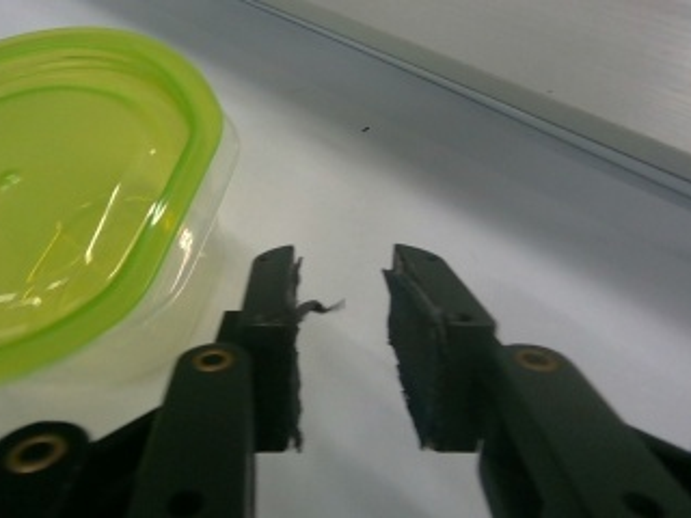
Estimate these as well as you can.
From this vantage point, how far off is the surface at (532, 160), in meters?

~0.174 meters.

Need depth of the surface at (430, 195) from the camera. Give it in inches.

~6.7 inches.

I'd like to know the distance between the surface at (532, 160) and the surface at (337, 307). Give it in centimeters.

~8.9 centimeters.

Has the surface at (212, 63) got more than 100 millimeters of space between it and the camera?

Yes.

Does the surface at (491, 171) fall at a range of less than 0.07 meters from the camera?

No.

